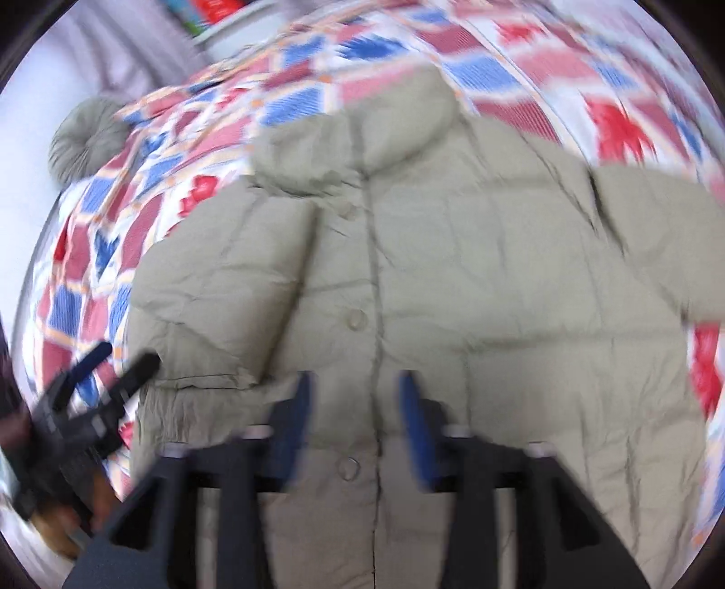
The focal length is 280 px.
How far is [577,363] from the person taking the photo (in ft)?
0.43

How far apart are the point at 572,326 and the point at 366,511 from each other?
17.3 cm

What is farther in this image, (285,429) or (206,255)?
(206,255)

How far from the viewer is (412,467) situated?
0.477 feet

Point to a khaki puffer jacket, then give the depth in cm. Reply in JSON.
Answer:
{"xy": [453, 271], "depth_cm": 18.6}

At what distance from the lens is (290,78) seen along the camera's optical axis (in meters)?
0.33

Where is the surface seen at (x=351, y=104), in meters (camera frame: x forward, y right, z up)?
(0.249, -0.003, 0.228)

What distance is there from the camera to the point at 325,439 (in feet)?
0.55

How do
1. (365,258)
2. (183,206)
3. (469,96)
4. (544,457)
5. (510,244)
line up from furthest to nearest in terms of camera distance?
(183,206) > (469,96) > (365,258) > (510,244) > (544,457)

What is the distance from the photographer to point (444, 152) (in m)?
0.21

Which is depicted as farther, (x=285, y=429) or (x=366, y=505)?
(x=366, y=505)

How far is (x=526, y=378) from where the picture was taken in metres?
0.14

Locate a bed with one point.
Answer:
(113, 226)

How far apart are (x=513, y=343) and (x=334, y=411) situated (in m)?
0.12

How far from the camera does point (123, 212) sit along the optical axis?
1.354ft

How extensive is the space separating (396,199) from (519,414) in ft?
0.62

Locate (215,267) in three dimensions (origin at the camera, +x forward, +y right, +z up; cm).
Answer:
(23.8, -13.2, 4.1)

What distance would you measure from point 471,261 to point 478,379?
0.08 meters

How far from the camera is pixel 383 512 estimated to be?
13.6 cm
